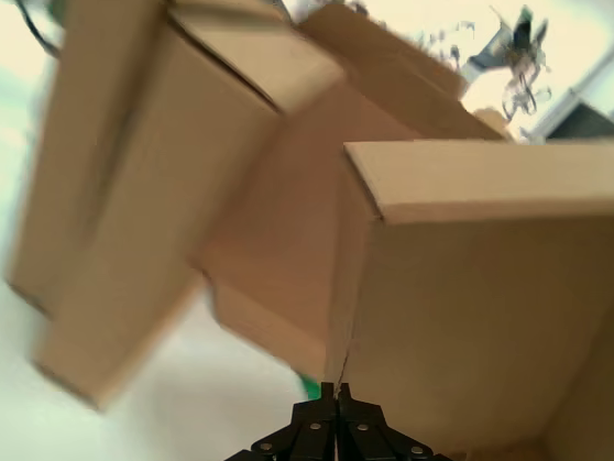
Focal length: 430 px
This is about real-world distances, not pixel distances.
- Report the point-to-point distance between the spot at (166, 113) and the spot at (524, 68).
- approximately 3266 millimeters
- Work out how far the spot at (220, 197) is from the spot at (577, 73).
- approximately 7974 millimeters
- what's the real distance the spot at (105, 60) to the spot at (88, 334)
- approximately 156 millimeters
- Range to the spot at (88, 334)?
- approximately 255 millimeters
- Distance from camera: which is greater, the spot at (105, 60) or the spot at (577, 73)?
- the spot at (577, 73)
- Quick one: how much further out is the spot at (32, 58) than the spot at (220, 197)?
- approximately 399 millimeters
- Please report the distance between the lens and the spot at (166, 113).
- approximately 188 millimeters
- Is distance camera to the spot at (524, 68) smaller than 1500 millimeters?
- no
